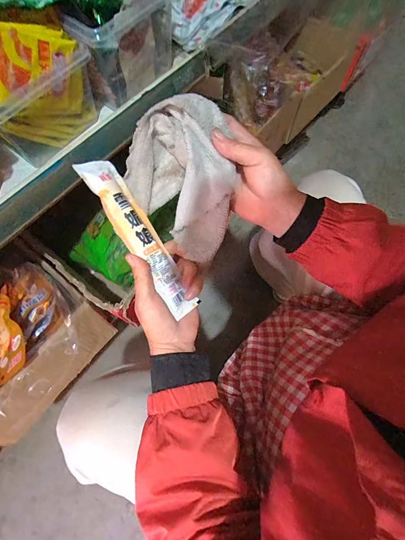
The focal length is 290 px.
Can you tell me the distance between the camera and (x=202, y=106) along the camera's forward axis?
27.8cm

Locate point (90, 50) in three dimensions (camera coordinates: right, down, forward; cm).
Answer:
(-13.4, -26.2, 34.3)

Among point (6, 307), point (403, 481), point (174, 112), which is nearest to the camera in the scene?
point (403, 481)

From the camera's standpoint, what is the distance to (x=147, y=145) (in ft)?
0.976

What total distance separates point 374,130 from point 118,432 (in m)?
1.201

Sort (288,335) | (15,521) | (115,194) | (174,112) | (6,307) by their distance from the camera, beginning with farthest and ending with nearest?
(15,521) → (6,307) → (288,335) → (115,194) → (174,112)

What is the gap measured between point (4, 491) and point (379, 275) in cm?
86.8

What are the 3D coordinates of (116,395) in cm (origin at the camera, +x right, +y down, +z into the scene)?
(-10.3, 15.0, 34.4)

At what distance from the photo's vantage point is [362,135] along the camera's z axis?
1004 millimetres

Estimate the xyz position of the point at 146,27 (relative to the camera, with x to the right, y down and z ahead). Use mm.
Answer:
(-74, -320, 377)

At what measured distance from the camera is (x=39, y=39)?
0.303 meters

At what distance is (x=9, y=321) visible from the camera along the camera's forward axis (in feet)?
1.502

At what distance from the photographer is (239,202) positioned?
12.49 inches

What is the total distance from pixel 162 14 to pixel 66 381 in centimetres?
61.1

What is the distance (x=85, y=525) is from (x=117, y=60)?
884 millimetres

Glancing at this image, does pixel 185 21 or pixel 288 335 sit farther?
pixel 185 21

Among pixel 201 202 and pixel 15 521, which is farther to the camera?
pixel 15 521

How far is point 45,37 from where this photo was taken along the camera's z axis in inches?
12.05

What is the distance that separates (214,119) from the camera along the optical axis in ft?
0.929

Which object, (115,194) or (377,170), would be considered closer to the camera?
(115,194)

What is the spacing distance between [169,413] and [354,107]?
1.191m

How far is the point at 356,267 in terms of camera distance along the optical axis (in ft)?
0.997

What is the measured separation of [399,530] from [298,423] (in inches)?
5.27
